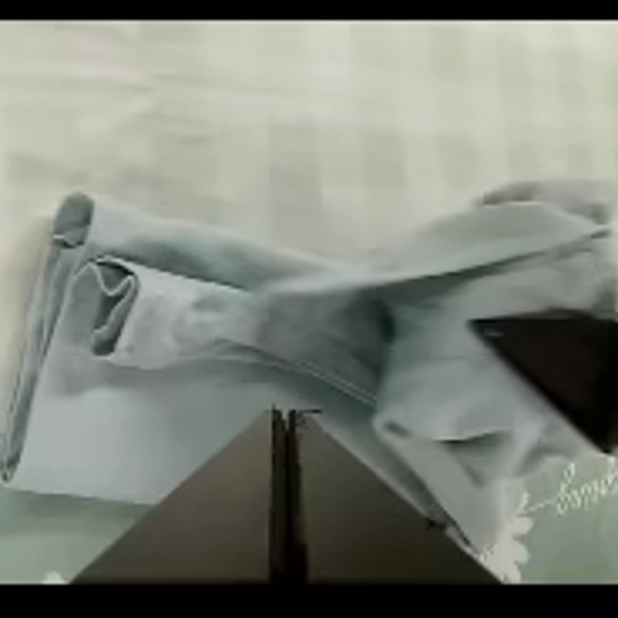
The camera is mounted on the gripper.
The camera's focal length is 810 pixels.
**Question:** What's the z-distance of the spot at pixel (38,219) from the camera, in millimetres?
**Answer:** 389 mm

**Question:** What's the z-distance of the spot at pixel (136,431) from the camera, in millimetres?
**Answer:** 409 mm

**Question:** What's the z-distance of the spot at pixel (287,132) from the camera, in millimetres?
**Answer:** 488 mm

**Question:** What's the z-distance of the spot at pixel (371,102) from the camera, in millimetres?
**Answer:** 534 mm

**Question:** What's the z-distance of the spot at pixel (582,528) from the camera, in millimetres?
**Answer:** 655 mm

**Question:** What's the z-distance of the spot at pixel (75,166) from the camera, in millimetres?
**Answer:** 402 mm

